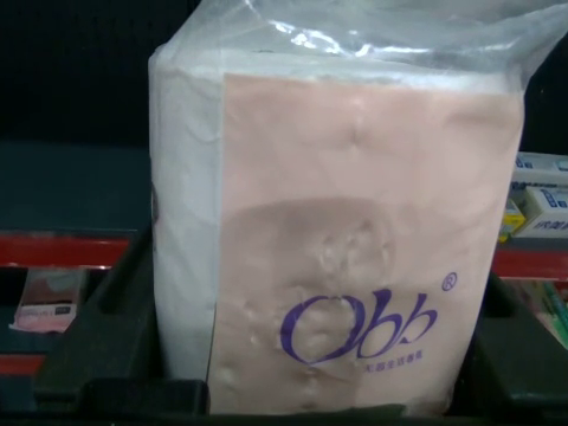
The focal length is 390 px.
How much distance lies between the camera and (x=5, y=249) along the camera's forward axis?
0.389 metres

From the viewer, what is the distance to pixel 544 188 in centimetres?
46.4

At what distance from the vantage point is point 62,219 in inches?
16.19

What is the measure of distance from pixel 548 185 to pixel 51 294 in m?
0.860

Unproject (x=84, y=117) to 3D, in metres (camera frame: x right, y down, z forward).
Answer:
(-0.256, -0.122, 0.480)

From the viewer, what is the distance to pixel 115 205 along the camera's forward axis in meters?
0.435

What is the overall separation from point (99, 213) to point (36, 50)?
0.707 ft

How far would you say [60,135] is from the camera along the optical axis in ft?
1.583

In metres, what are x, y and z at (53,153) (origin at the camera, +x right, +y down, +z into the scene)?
(-0.293, -0.076, 0.472)

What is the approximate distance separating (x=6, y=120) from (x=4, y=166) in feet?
0.212

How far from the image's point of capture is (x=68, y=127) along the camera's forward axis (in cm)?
48.0

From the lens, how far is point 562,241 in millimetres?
471

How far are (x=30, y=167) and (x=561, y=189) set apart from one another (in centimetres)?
62.8

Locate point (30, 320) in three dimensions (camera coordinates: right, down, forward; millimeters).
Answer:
(-499, 211, 726)

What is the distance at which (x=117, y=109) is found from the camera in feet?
1.586

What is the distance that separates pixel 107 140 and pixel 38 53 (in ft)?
0.408

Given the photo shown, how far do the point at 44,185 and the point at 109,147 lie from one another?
0.310ft

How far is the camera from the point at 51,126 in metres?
0.476
